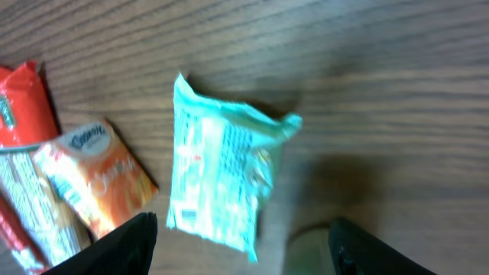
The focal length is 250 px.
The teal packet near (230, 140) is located 6.3 cm from the end effector's fingertips.
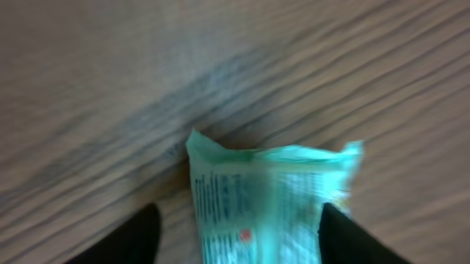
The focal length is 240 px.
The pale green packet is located 1.9 cm from the end effector's fingertips.
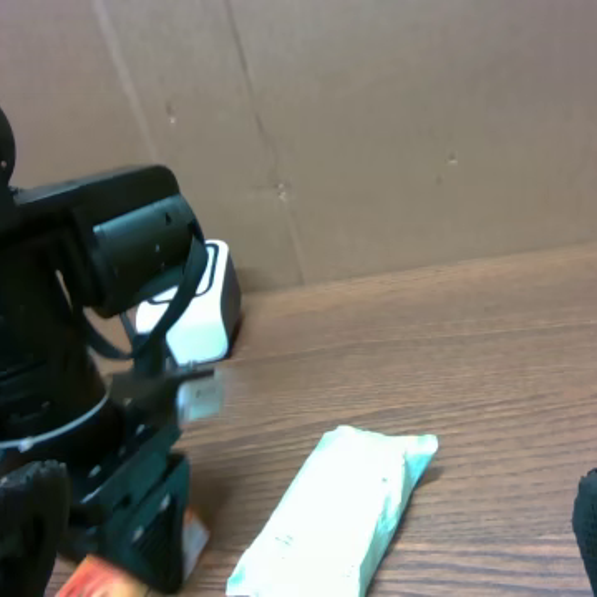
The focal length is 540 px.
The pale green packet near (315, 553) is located 21.4 cm from the end effector's fingertips.
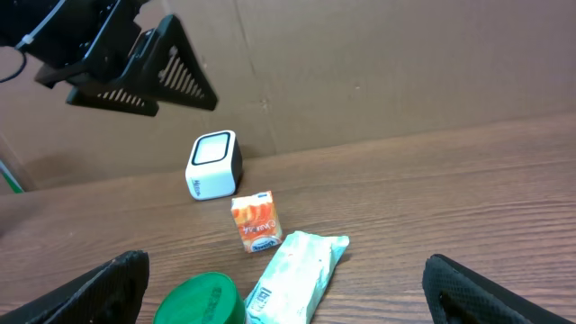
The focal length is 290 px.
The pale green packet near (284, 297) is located 21.4 cm from the end effector's fingertips.
